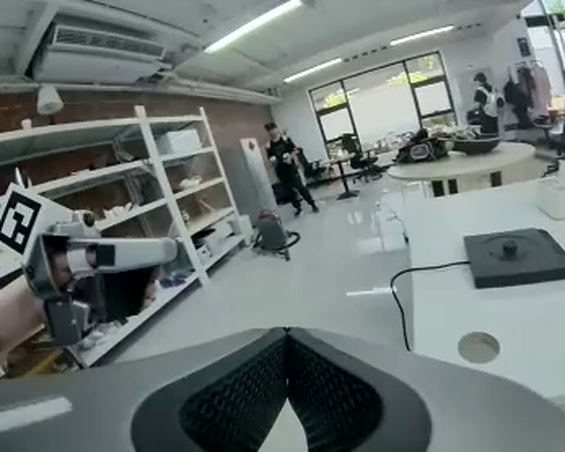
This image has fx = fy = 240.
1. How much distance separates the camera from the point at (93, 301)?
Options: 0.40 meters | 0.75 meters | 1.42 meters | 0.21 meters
0.21 meters
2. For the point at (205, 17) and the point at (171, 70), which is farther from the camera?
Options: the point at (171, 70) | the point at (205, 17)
the point at (171, 70)
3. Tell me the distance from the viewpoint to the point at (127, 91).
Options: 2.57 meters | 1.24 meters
2.57 meters
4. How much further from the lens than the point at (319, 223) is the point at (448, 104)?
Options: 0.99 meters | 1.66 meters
0.99 meters
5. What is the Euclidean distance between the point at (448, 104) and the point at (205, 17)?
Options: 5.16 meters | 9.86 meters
5.16 meters
